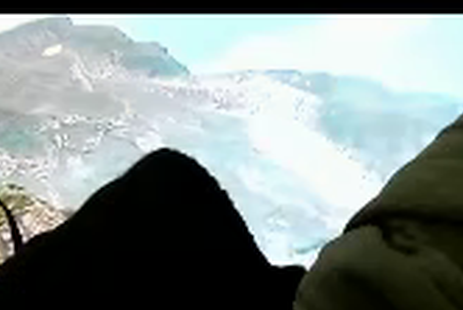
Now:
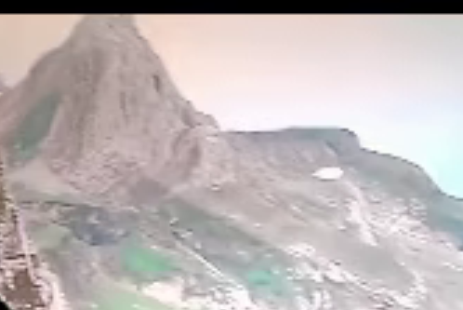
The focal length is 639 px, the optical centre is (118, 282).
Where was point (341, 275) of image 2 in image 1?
[73, 118]
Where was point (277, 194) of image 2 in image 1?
[18, 75]
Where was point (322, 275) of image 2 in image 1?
[59, 123]
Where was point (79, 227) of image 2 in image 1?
out of view
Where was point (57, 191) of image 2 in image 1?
out of view
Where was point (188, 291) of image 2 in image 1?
out of view
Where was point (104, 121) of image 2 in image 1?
out of view
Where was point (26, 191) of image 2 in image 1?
out of view
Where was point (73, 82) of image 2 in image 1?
out of view
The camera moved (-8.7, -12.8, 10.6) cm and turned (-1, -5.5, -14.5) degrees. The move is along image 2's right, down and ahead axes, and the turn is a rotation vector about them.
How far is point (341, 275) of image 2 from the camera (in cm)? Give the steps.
Match in image 1: (73, 118)
Lens distortion: small
Corrected for the turn = (73, 118) rotated by (1, 5.5, 14.5) degrees = (178, 108)
Disparity in y = 108 − 275 = -167 px
Pixels from centre = 108 − 282 = -174 px
Depth = (focal length × move down − pixels from centre × move ahead) / disparity = (639 × (-12.8) − (-174) × 10.6) / (-167) = (-8179.2 − (-1844.4)) / (-167) = -6334.8 / (-167) = 37.9 cm
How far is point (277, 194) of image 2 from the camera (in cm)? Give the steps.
Match in image 1: (18, 75)
Lens distortion: small
Corrected for the turn = (18, 75) rotated by (1, 5.5, 14.5) degrees = (135, 53)
Disparity in x = 135 − 277 = -142 px
Pixels from centre = 135 − 118 = 17 px
Depth = (focal length × move right − pixels from centre × move ahead) / disparity = (639 × (-8.7) − 17 × 10.6) / (-142) = (-5559.3 − 180.2) / (-142) = -5739.5 / (-142) = 40.4 cm
